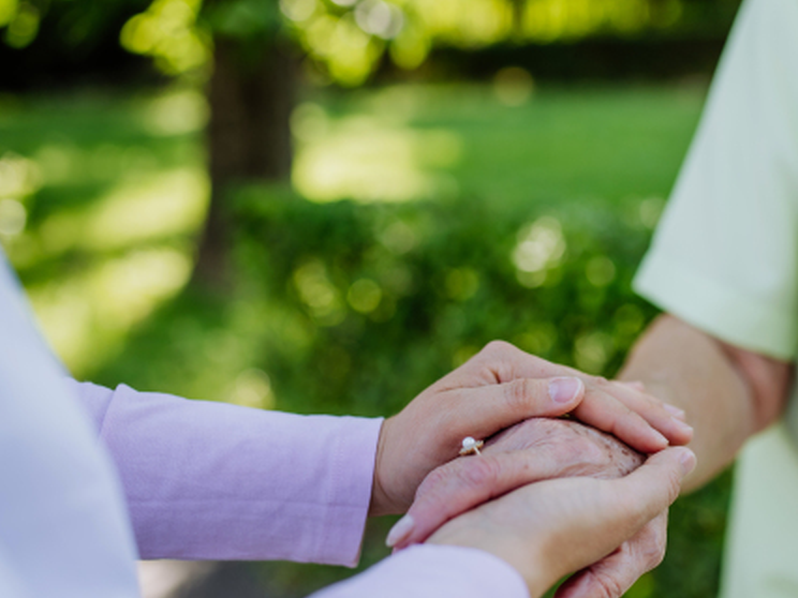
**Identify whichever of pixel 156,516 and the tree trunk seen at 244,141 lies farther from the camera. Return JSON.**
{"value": "tree trunk seen at 244,141"}

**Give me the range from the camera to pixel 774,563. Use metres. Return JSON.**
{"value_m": 1.49}

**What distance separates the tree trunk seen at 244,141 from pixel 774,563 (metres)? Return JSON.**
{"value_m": 3.29}

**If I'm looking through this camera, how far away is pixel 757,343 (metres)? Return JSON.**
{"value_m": 1.44}

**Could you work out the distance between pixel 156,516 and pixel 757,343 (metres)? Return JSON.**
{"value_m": 0.71}

